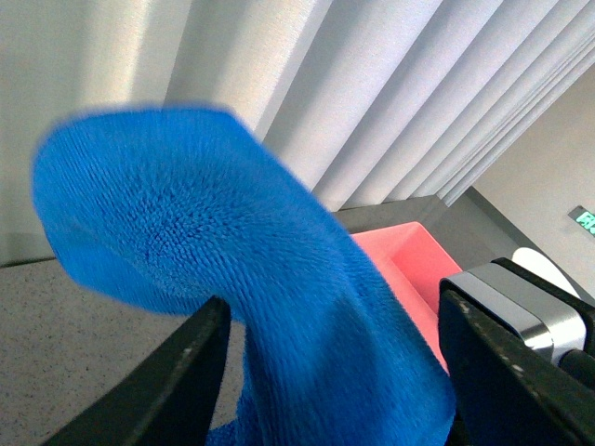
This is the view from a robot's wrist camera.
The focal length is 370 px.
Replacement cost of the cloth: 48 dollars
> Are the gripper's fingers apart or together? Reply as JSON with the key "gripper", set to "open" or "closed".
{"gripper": "open"}
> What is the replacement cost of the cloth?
48 dollars
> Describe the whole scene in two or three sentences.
A piece of blue fabric fills the middle of the view, in front of a grey surface and pale, slanted panels. Behind it on the right is something pinkish red, and blurry dark parts of a gripper show along the bottom and right, next to a silver and black cylindrical part.
> I'd like the distance from the camera to the towel at (233, 252). Answer in cm.
Estimated at 10.3 cm.
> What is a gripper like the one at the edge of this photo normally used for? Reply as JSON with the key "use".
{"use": "grasping and holding objects"}
